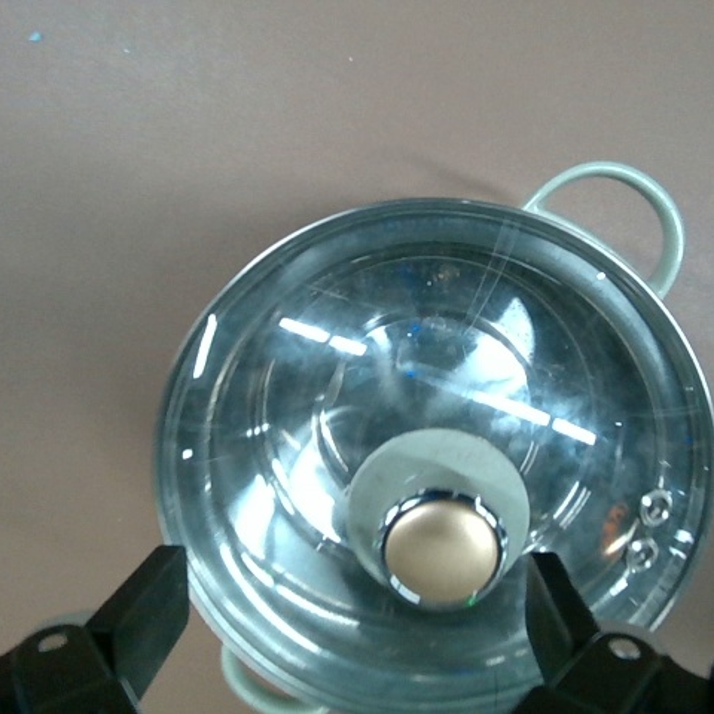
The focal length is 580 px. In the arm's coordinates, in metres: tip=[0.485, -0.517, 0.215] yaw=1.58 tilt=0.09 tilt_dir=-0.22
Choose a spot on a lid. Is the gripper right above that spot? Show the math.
Lid: at (360, 372)
Going straight down, the gripper lands at: (367, 521)
Error right in the image ≈ -0.012 m
Error up in the image ≈ 0.026 m
Image right, in the arm's axes = (cos(yaw), sin(yaw)) = (cos(1.58), sin(1.58)) = (-0.009, 1.000)
Image up, in the arm's axes = (-sin(yaw), cos(yaw)) = (-1.000, -0.009)
Move = error right * image right + error up * image up = -0.012 * (-0.009, 1.000) + 0.026 * (-1.000, -0.009) = (-0.026, -0.012) m
Goal = tip + move = (0.485, -0.517) + (-0.026, -0.012) = (0.459, -0.529) m
Length of the move = sqrt((-0.026)^2 + (-0.012)^2) = 0.029 m
Lined up (within 0.02 m)? 0.029 >= 0.02, so no
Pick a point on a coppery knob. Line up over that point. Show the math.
Coppery knob: at (442, 549)
Going straight down, the gripper lands at: (367, 521)
Error right in the image ≈ 0.026 m
Error up in the image ≈ -0.003 m
Image right, in the arm's axes = (cos(yaw), sin(yaw)) = (cos(1.58), sin(1.58)) = (-0.009, 1.000)
Image up, in the arm's axes = (-sin(yaw), cos(yaw)) = (-1.000, -0.009)
Move = error right * image right + error up * image up = 0.026 * (-0.009, 1.000) + (-0.003) * (-1.000, -0.009) = (0.003, 0.026) m
Goal = tip + move = (0.485, -0.517) + (0.003, 0.026) = (0.488, -0.491) m
Length of the move = sqrt(0.003^2 + 0.026^2) = 0.026 m
Lined up to begin with (within 0.02 m)? 0.026 >= 0.02, so no
